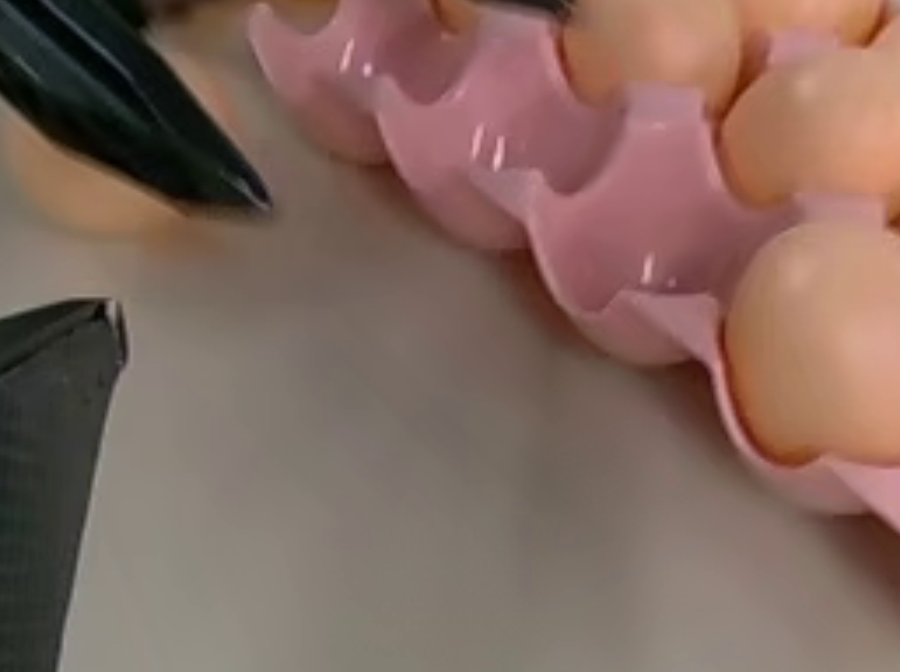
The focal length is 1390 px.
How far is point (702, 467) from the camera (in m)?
0.259
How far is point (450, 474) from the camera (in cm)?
25.3
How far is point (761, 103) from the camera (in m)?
0.288
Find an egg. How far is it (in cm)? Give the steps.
Location: (845, 351)
Edges: (842, 225), (842, 456)
Apparent span = 456 - 225 = 231 px
True span ≈ 4.0 cm
Distance from the camera = focal length × true span / apparent span = 1390 × 4.0 / 231 = 24.1 cm
